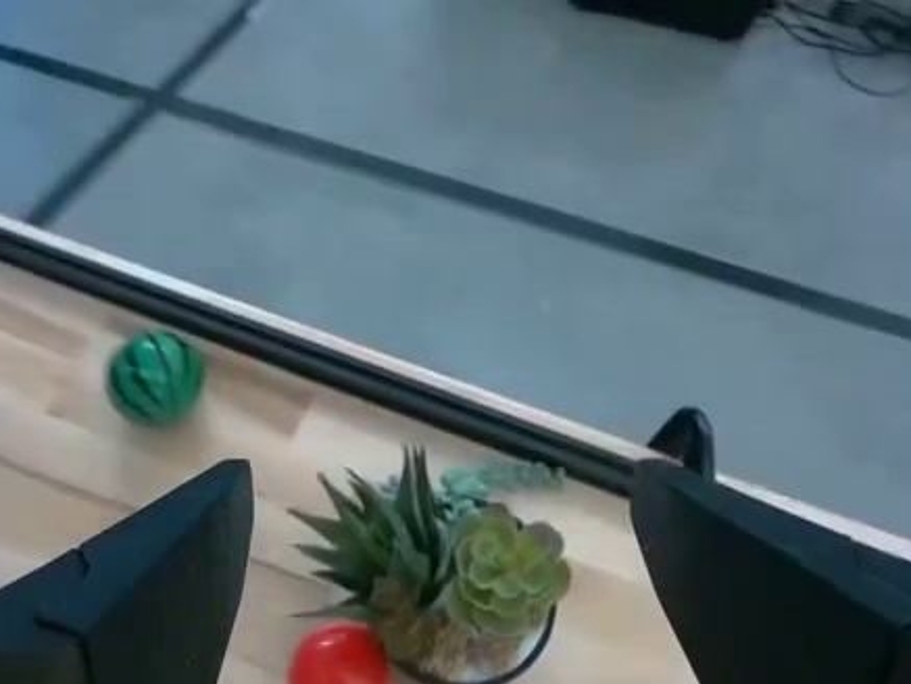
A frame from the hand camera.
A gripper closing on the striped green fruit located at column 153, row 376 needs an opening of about 5.8 centimeters.
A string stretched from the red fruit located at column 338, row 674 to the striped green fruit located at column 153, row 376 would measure 20.8 centimeters.
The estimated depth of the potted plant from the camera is 33.1 centimeters.
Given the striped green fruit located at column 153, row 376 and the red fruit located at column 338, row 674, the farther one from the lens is the striped green fruit.
